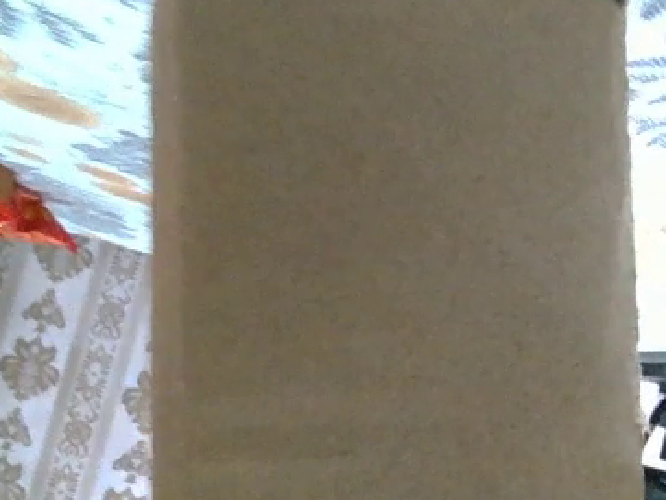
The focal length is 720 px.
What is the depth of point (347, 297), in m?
0.074
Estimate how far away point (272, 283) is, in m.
0.073
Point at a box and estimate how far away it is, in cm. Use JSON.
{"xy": [393, 349], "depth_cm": 7.5}
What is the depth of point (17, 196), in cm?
44.0
